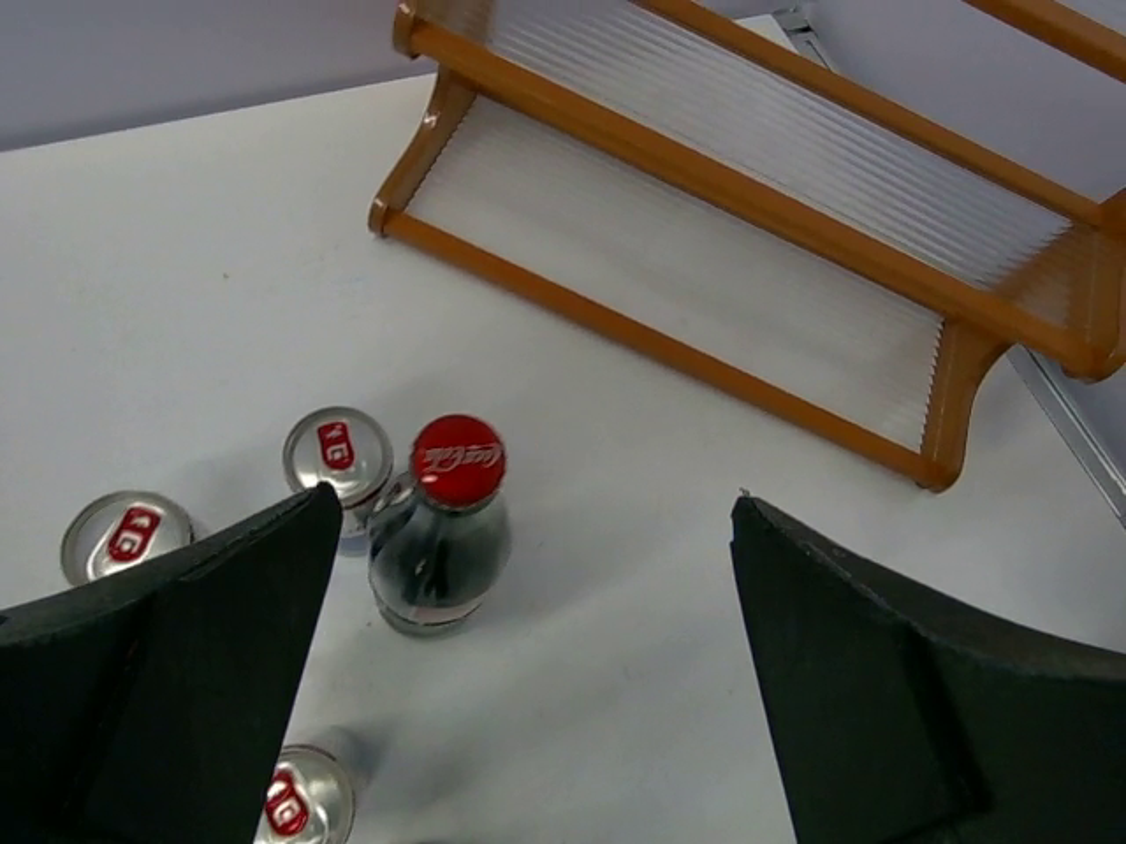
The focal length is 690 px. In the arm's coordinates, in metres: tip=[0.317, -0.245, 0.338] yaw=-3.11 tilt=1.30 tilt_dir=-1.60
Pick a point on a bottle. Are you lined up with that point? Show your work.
Bottle: at (440, 531)
Where the gripper would land if lowered vertically: (459, 608)
Error right in the picture ~ -0.014 m
Error up in the picture ~ 0.015 m
Picture right, in the arm's axes = (cos(yaw), sin(yaw)) = (cos(-3.11), sin(-3.11)) = (-1.000, -0.032)
Picture up, in the arm's axes = (-sin(yaw), cos(yaw)) = (0.032, -1.000)
Move = error right * picture right + error up * picture up = -0.014 * (-1.000, -0.032) + 0.015 * (0.032, -1.000) = (0.014, -0.015) m
Target = tip + move = (0.317, -0.245) + (0.014, -0.015) = (0.331, -0.260) m
Distance to move = sqrt(0.014**2 + (-0.015)**2) = 0.021 m
Lined up (within 0.02 m)? 0.021 >= 0.02, so no
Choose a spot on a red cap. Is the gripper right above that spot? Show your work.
Red cap: at (460, 461)
Where the gripper would land if lowered vertically: (459, 608)
Error right in the picture ~ -0.013 m
Error up in the picture ~ 0.023 m
Picture right, in the arm's axes = (cos(yaw), sin(yaw)) = (cos(-3.11), sin(-3.11)) = (-1.000, -0.032)
Picture up, in the arm's axes = (-sin(yaw), cos(yaw)) = (0.032, -1.000)
Move = error right * picture right + error up * picture up = -0.013 * (-1.000, -0.032) + 0.023 * (0.032, -1.000) = (0.014, -0.023) m
Target = tip + move = (0.317, -0.245) + (0.014, -0.023) = (0.331, -0.268) m
Distance to move = sqrt(0.014**2 + (-0.023)**2) = 0.027 m
Lined up (within 0.02 m)? 0.027 >= 0.02, so no
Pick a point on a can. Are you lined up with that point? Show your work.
Can: at (124, 528)
Where the gripper would land if lowered vertically: (459, 608)
Error right in the picture ~ -0.146 m
Error up in the picture ~ 0.032 m
Picture right, in the arm's axes = (cos(yaw), sin(yaw)) = (cos(-3.11), sin(-3.11)) = (-1.000, -0.032)
Picture up, in the arm's axes = (-sin(yaw), cos(yaw)) = (0.032, -1.000)
Move = error right * picture right + error up * picture up = -0.146 * (-1.000, -0.032) + 0.032 * (0.032, -1.000) = (0.147, -0.027) m
Target = tip + move = (0.317, -0.245) + (0.147, -0.027) = (0.464, -0.272) m
Distance to move = sqrt(0.147**2 + (-0.027)**2) = 0.149 m
Lined up (within 0.02 m)? 0.149 >= 0.02, so no
